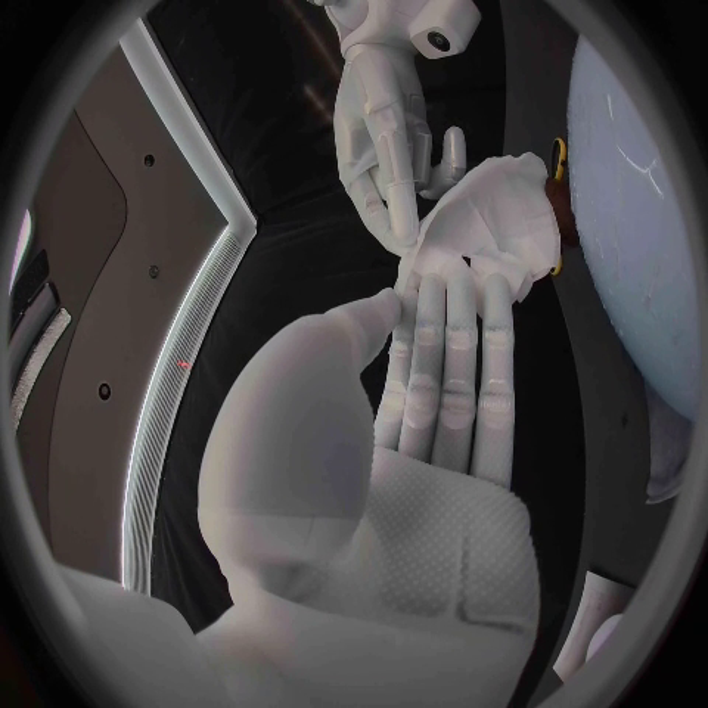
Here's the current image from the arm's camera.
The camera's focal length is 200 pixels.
**Question:** how far is pixel (278,295) from pixel (193,500) in real life
I need it in cm. Just the number.
**Answer:** 95.8

**Question:** From this vantage point, how far off is pixel (278,295)? I need it in cm. Just the number.
**Answer:** 92.9

**Question:** Estimate how far from the lens pixel (285,213) is. I need it in cm. Just the number.
**Answer:** 119.3

**Question:** distance camera pixel (213,170)
I need it in cm. Just the number.
**Answer:** 87.9

**Question:** I want to know how far pixel (285,213) is from pixel (322,186). I need it in cm. Just the number.
**Answer:** 33.8

